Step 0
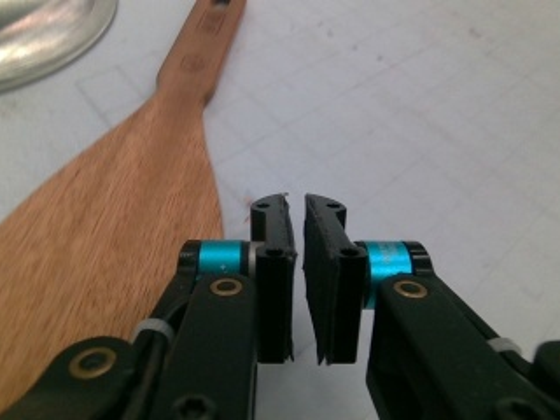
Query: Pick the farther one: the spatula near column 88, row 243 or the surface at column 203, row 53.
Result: surface at column 203, row 53
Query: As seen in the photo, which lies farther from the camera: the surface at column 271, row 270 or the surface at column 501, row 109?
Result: surface at column 501, row 109
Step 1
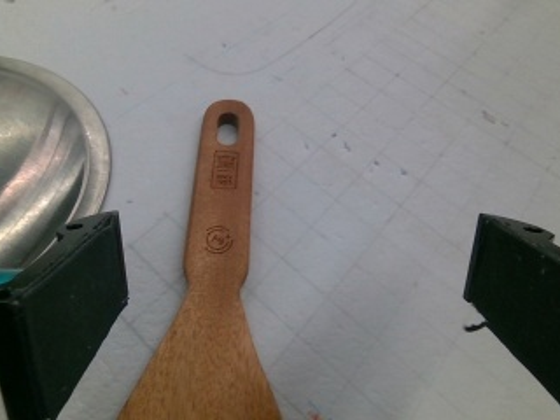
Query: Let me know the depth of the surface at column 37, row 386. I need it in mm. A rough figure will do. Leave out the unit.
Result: 59
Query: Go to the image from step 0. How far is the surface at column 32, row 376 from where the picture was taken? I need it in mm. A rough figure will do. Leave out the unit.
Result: 97
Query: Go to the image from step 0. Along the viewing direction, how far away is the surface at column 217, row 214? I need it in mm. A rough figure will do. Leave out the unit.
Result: 135
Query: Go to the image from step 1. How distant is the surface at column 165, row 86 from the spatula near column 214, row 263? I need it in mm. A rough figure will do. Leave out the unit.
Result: 105
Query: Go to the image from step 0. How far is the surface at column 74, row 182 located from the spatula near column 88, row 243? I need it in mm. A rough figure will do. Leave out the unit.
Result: 26
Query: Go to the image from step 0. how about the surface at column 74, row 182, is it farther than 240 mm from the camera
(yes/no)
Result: no
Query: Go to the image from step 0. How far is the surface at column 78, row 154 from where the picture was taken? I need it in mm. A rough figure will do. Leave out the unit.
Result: 139
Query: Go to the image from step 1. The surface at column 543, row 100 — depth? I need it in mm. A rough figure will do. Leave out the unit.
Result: 238
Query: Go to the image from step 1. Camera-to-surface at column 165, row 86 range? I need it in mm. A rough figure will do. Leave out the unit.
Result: 195
